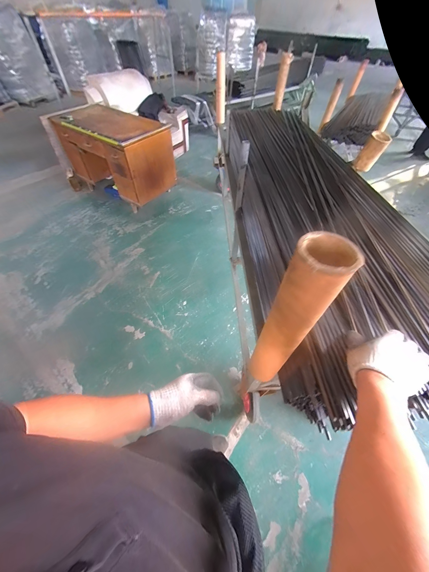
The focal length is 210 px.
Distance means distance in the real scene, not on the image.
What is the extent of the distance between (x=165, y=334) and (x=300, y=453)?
1115 mm

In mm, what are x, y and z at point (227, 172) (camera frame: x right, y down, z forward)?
(116, -996, 1868)

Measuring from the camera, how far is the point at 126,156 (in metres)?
1.823

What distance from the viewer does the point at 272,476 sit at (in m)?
1.140

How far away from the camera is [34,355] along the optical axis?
1.558 meters

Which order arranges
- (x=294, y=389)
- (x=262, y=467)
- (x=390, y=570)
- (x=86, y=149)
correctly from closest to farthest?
1. (x=390, y=570)
2. (x=294, y=389)
3. (x=262, y=467)
4. (x=86, y=149)

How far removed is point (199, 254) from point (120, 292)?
813mm

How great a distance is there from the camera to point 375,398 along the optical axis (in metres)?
0.321

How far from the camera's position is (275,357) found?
21.64 inches

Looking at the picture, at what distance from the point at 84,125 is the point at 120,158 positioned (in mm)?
637

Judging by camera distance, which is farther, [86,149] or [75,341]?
[86,149]

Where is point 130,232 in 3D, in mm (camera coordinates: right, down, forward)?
(-889, -561, 2248)

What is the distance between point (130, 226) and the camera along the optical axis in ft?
7.995

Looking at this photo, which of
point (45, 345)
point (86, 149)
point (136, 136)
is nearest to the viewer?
point (45, 345)

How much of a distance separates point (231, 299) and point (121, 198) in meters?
1.728

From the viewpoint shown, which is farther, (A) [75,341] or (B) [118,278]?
(B) [118,278]

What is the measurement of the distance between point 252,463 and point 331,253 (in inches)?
51.46

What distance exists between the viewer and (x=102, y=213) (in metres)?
2.402

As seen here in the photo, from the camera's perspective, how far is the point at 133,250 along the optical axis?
6.898 feet

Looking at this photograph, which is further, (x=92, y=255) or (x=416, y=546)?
(x=92, y=255)

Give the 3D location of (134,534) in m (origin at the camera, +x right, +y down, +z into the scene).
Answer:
(-0.069, 0.214, 0.184)

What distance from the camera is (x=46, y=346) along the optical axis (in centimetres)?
158.4

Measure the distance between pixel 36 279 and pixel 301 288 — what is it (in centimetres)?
231.2
